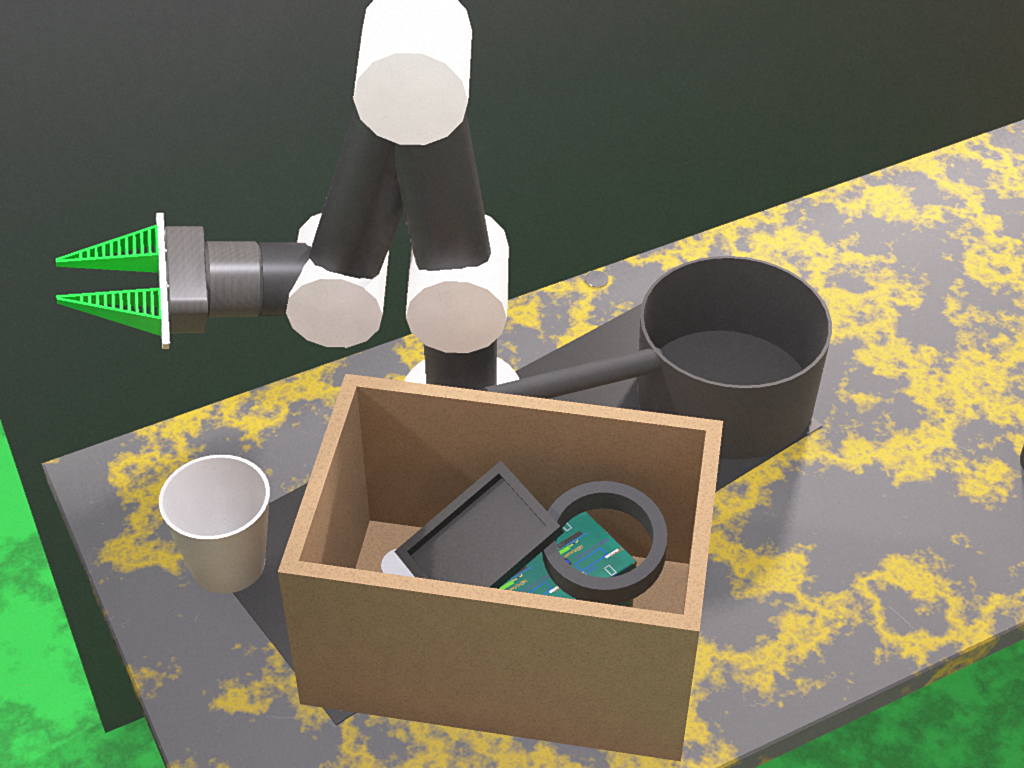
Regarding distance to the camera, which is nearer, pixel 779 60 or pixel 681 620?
pixel 681 620

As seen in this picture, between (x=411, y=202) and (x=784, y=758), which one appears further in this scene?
(x=784, y=758)

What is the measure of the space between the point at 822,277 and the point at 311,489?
25.53 inches

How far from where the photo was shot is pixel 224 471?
134.3cm

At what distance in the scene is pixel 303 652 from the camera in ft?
4.002

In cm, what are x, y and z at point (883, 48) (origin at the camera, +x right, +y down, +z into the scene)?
(46.8, -42.3, 204.2)

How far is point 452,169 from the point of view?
125.0cm

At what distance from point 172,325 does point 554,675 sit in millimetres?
461

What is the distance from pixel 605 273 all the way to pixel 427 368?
0.278m

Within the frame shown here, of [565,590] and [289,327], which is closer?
[565,590]

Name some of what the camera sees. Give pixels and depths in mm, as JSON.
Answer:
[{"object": "pot", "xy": [718, 343], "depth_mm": 1549}]

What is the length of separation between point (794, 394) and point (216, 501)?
50.4 cm

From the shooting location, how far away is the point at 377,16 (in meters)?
1.198

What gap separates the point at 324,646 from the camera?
1209 millimetres

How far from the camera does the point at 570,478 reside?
131.4 centimetres

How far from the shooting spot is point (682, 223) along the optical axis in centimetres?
208.2

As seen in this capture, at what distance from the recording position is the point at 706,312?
5.062 ft

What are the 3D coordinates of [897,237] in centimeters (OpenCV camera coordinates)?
(39.6, -15.1, 166.5)
